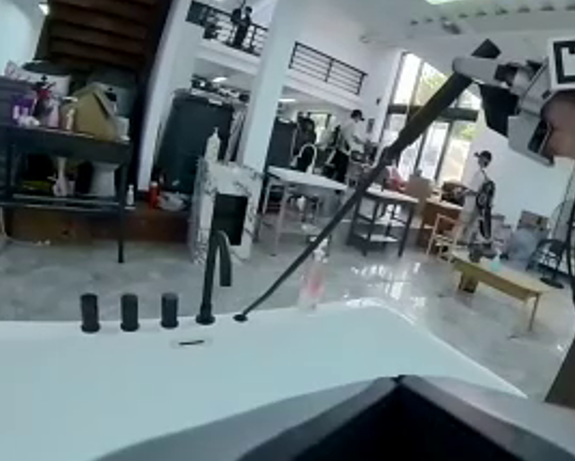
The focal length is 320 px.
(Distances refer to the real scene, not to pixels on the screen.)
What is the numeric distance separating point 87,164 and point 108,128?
1.724 ft

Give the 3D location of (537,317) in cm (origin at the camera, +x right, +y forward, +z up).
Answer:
(255.6, 269.6, -96.8)

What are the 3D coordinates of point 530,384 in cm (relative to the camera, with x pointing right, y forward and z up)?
(152.3, 162.2, -105.6)

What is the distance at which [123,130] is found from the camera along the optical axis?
314.4 cm

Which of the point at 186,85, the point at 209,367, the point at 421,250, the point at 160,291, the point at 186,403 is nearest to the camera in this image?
the point at 186,403

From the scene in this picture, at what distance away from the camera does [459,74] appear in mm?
357

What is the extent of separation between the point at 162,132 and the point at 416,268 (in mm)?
3203

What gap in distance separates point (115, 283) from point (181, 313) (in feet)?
1.823

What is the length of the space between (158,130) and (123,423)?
3189 mm

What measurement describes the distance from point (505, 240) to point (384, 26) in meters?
3.804

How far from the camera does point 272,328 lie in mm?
984

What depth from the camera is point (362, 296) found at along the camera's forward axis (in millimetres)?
2727

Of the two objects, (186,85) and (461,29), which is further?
(186,85)

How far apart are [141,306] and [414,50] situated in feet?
13.471

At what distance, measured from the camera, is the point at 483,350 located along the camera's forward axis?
2031mm

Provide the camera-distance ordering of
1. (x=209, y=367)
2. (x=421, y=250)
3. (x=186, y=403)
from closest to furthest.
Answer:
(x=186, y=403) < (x=209, y=367) < (x=421, y=250)

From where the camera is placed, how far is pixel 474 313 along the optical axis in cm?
266.2

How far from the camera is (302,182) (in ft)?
10.418

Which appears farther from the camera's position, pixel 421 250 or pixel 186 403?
pixel 421 250

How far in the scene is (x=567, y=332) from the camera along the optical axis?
7.887ft

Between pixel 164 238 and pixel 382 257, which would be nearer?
pixel 164 238

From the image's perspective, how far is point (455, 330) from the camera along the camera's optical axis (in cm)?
230.6

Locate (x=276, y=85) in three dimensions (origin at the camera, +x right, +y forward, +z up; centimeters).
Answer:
(-14.7, 298.6, 136.3)
